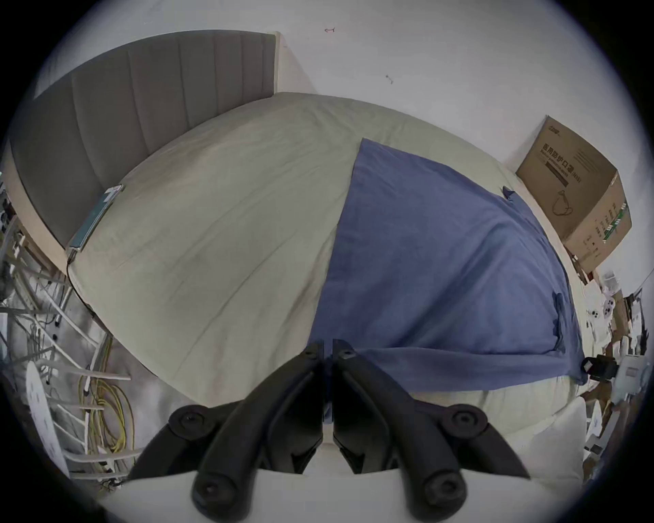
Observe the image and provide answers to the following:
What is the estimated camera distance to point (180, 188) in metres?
0.23

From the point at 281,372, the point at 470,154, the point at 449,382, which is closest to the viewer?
the point at 281,372

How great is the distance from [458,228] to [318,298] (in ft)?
0.79

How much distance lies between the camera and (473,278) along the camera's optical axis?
0.653ft

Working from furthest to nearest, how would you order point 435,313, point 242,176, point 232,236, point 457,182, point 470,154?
point 470,154
point 457,182
point 242,176
point 232,236
point 435,313

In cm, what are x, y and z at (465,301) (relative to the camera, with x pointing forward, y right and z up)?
(17.9, 15.5, -4.4)

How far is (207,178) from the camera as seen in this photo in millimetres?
252

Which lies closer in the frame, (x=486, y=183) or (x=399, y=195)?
(x=399, y=195)

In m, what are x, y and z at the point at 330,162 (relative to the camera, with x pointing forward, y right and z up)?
(0.303, 0.005, 0.171)

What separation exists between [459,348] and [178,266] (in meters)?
0.30

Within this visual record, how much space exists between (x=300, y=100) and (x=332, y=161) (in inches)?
24.06

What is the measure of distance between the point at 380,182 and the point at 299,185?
12.8 cm

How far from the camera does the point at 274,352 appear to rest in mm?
137

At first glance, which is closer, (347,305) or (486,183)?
(347,305)

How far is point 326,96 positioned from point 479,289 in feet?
3.37

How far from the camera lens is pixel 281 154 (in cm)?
30.6

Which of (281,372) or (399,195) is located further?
(399,195)

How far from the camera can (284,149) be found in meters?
0.32

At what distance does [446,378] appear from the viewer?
0.12m

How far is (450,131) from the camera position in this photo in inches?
29.22

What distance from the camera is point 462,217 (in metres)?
0.27

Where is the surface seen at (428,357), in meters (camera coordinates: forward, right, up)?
(0.131, 0.082, -0.076)

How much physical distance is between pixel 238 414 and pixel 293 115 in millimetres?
647
